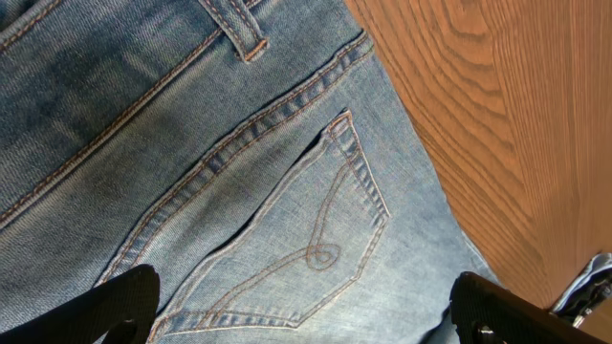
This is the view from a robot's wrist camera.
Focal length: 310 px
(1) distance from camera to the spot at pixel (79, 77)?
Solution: 11.9 cm
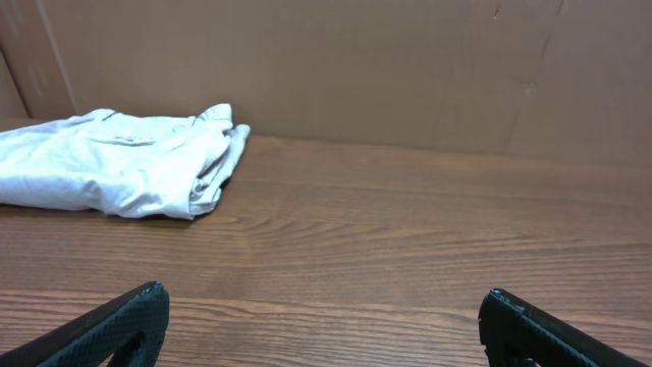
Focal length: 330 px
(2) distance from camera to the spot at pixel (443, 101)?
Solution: 58.0 cm
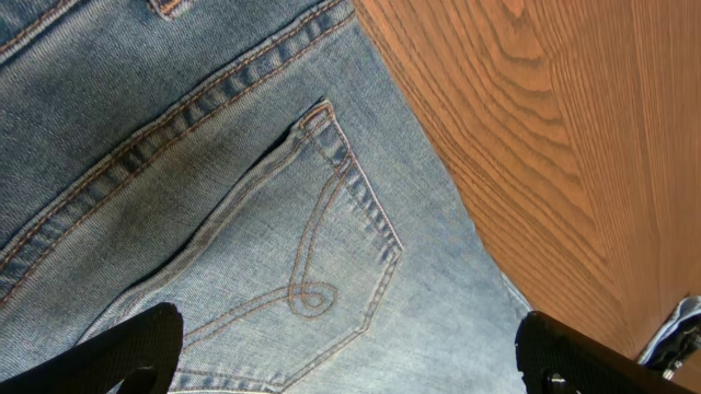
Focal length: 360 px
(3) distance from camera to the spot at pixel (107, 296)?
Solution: 15.1 cm
